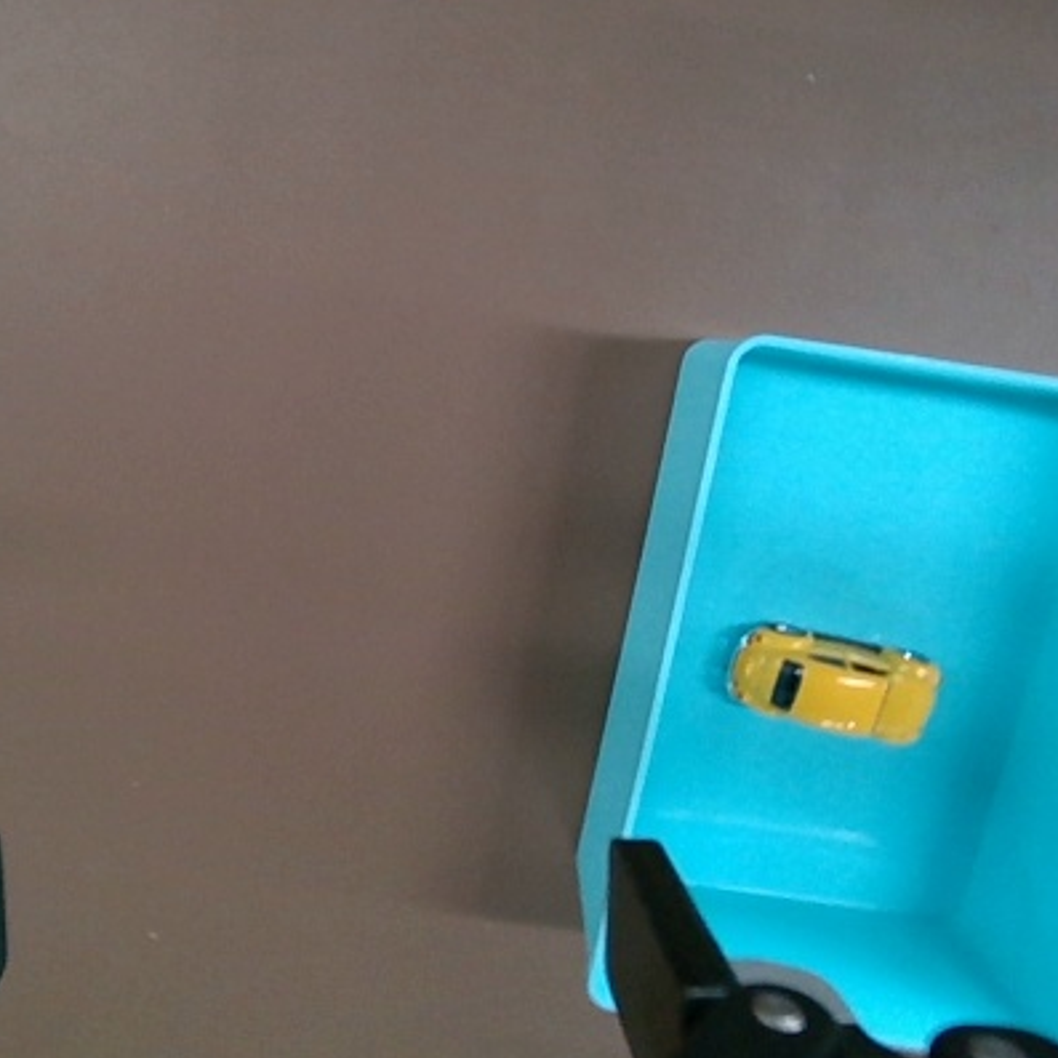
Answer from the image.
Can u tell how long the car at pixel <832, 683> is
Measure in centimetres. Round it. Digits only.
10
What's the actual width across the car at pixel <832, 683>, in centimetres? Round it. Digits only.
5
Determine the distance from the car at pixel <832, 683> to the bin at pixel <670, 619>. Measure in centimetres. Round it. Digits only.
13
